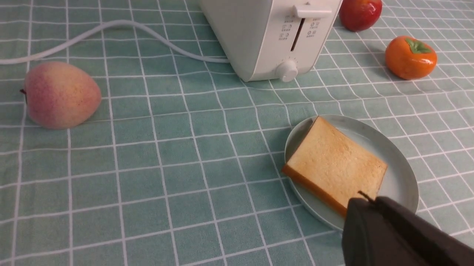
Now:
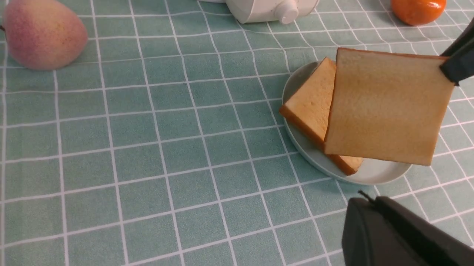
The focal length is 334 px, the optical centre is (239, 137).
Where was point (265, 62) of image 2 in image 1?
[268, 116]
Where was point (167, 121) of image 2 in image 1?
[174, 176]
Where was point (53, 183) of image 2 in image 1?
[62, 239]
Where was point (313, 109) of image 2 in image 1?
[315, 165]
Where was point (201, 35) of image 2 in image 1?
[207, 93]
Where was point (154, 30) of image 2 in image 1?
[164, 89]
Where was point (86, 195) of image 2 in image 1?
[93, 252]
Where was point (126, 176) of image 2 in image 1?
[132, 231]
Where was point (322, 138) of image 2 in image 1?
[327, 192]
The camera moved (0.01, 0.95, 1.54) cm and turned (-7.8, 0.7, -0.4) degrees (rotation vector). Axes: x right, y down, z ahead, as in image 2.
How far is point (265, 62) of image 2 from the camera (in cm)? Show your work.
Same point in image 1: (268, 116)
Lens distortion: small
With the camera's turn undone = (268, 116) rotated by (7.8, -0.7, 0.4) degrees = (265, 70)
Parallax in y = 70 - 62 = 8 px, too small to triangulate
Depth by eye ≈ 47.2 cm
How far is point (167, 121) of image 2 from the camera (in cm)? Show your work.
Same point in image 1: (174, 176)
Lens distortion: small
With the camera's turn undone = (174, 176) rotated by (7.8, -0.7, 0.4) degrees = (170, 130)
Parallax in y = 130 - 121 = 9 px, too small to triangulate
Depth by eye ≈ 37.7 cm
